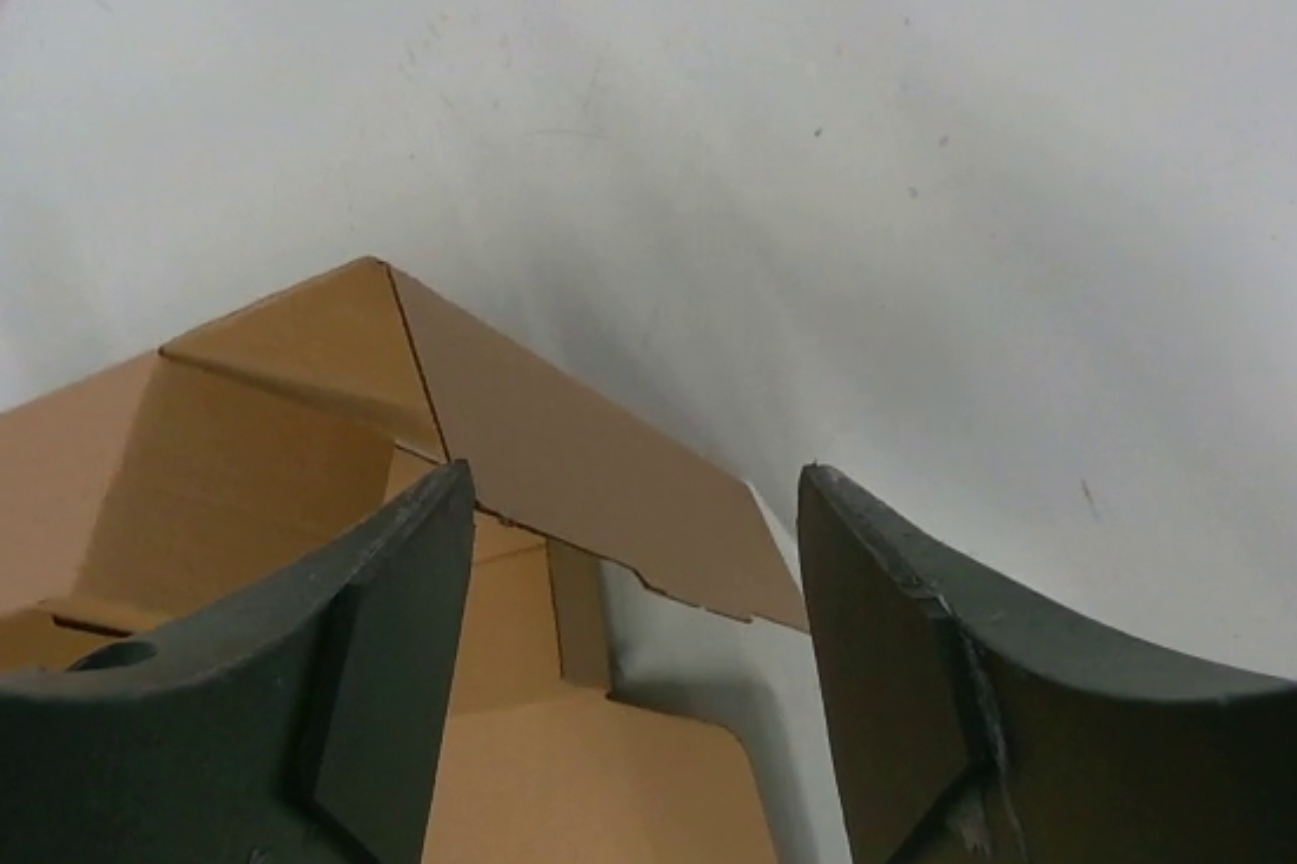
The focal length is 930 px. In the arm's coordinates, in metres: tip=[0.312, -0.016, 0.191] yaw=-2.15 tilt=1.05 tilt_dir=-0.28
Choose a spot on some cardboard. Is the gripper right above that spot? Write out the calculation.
Cardboard: at (95, 514)
Spot straight below the gripper: (876, 460)
Gap right in the image ~ -0.110 m
Gap up in the image ~ -0.010 m
Image right, in the arm's axes = (cos(yaw), sin(yaw)) = (cos(-2.15), sin(-2.15)) = (-0.547, -0.837)
Image up, in the arm's axes = (-sin(yaw), cos(yaw)) = (0.837, -0.547)
Move = gap right * image right + gap up * image up = -0.110 * (-0.547, -0.837) + (-0.010) * (0.837, -0.547) = (0.052, 0.098) m
Target = tip + move = (0.312, -0.016) + (0.052, 0.098) = (0.364, 0.082) m
Distance to move = sqrt(0.052**2 + 0.098**2) = 0.111 m
Lined up (within 0.02 m)? 0.111 >= 0.02, so no
